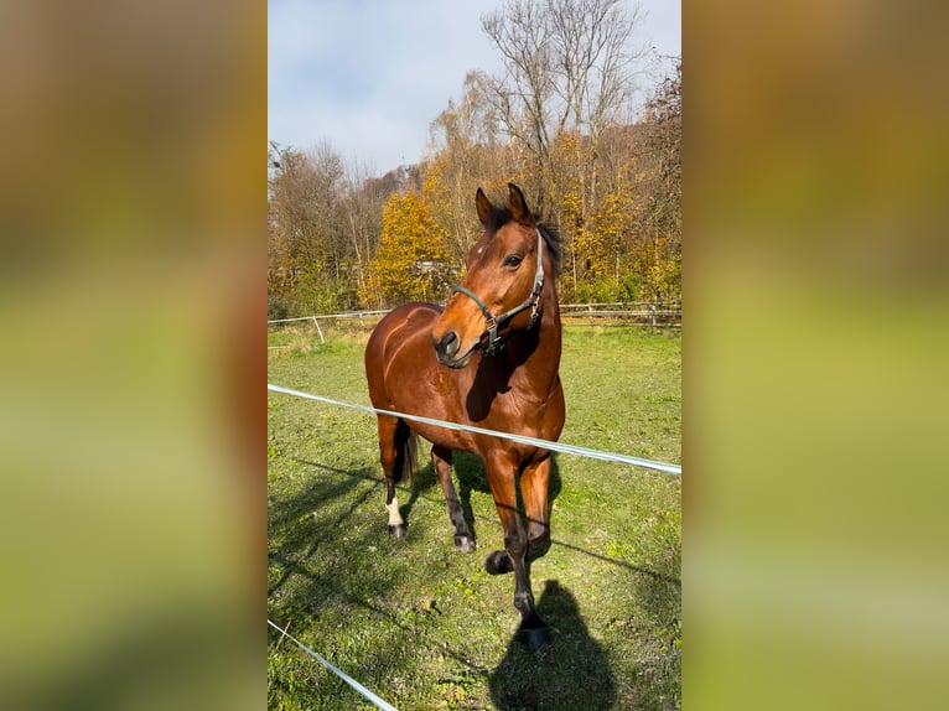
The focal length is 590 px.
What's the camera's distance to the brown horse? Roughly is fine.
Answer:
9 feet
